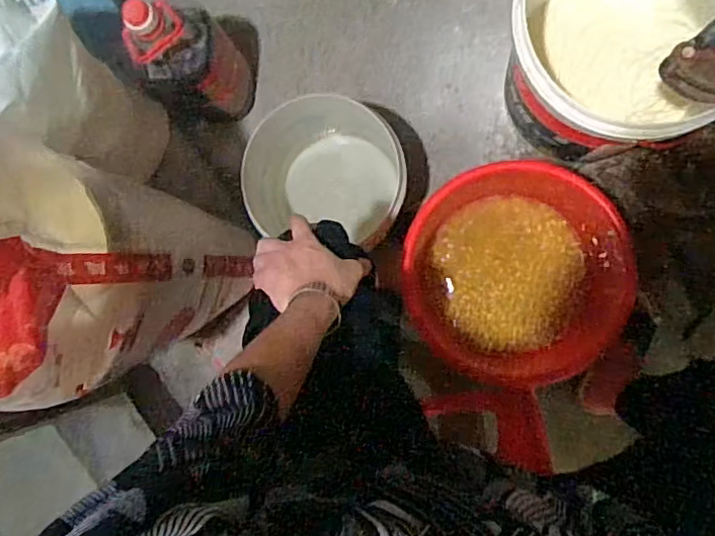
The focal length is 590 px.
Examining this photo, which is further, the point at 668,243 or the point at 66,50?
the point at 668,243

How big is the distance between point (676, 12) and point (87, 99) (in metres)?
0.915

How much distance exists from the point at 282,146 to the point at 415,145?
0.272 metres

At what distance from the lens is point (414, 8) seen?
4.033 feet

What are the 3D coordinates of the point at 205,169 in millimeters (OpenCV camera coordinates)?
(-280, -182, 1087)

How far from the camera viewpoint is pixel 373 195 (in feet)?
4.377

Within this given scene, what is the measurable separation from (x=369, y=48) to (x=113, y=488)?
1.090m

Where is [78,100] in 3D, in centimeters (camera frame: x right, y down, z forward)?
(-39.8, -23.9, 84.3)

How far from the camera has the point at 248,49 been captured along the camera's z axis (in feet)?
3.998

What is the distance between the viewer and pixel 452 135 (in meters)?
1.187

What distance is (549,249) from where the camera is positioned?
40.49 inches

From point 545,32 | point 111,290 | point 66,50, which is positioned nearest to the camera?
point 111,290

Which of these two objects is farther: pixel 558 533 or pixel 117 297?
pixel 117 297

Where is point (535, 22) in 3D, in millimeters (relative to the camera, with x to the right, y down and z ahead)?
(309, -427, 1027)

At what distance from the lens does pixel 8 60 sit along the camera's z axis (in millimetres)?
729

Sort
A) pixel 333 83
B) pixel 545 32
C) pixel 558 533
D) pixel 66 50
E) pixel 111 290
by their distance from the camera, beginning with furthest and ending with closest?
pixel 333 83
pixel 545 32
pixel 66 50
pixel 111 290
pixel 558 533

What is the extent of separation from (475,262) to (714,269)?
1.372 ft

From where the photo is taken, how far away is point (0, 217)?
579 millimetres

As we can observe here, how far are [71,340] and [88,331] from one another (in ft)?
0.093

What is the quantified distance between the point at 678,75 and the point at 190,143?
76.6 cm

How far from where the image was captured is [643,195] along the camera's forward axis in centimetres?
106.5

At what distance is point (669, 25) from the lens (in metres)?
0.943

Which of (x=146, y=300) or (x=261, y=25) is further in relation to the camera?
(x=261, y=25)
